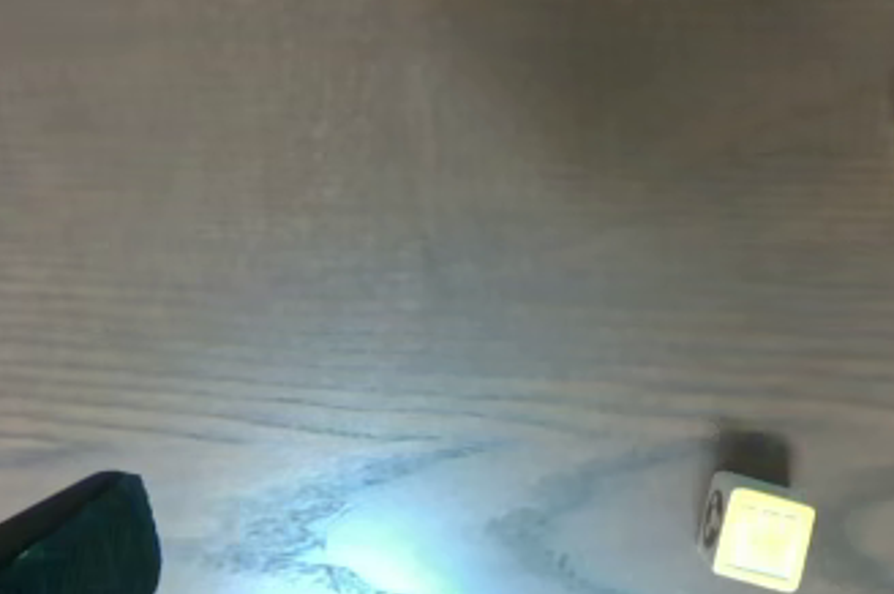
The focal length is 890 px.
Question: Please estimate how far the pale block at x=759, y=521 lies ahead of the gripper tips along its pointing axis. Report lengths in inches.
Answer: 6 in

Question: Relative to my gripper, is the pale block at x=759, y=521 on the left or the right?
Answer: Right

Question: In the end effector frame, what up/down move lines me up with the pale block at x=759, y=521? Report lengths in inches.
Answer: Down: 6 in

